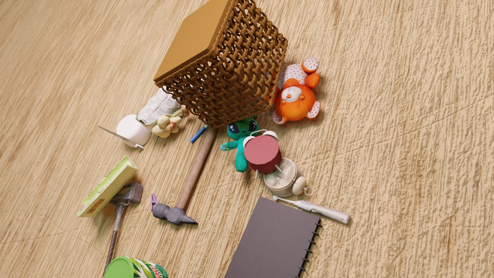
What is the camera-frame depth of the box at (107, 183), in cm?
99.6
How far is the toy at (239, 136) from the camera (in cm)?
93.4
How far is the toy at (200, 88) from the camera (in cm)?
110.7
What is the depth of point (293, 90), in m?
0.882
